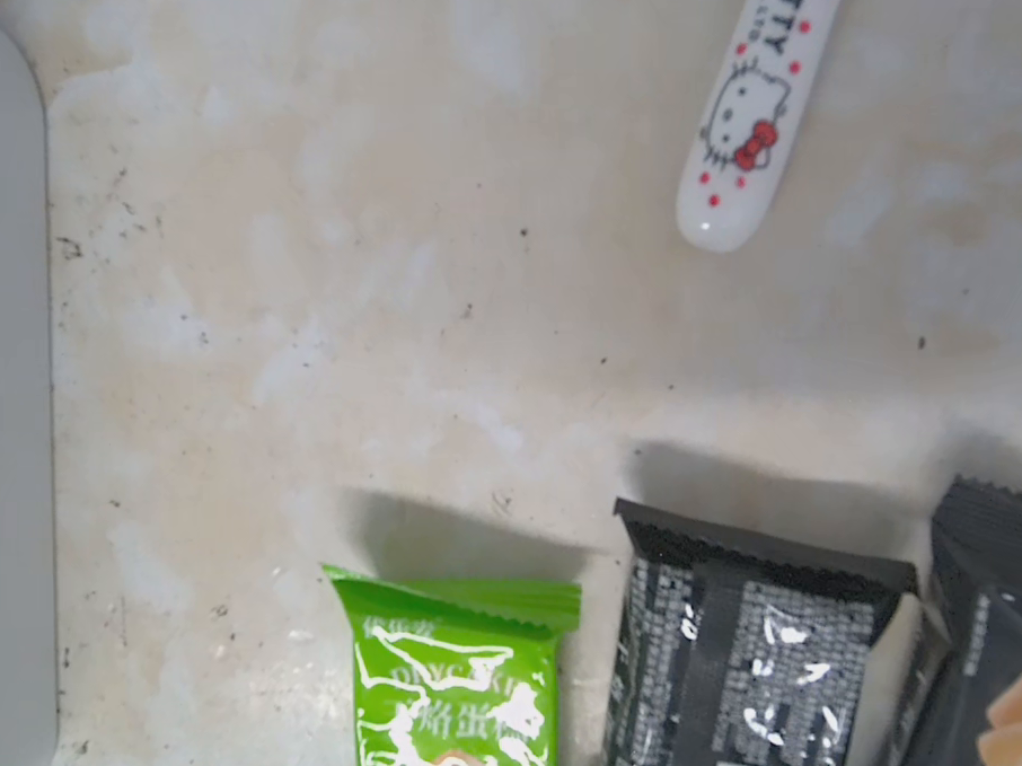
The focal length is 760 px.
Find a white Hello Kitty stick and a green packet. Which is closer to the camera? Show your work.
White Hello Kitty stick: at (759, 97), depth: about 12.3 cm
Green packet: at (458, 642), depth: about 15.1 cm
Compare the depths: 12.3 < 15.1
Closer: white Hello Kitty stick
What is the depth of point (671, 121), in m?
0.138
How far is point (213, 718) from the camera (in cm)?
18.7
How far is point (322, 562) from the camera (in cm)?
17.2
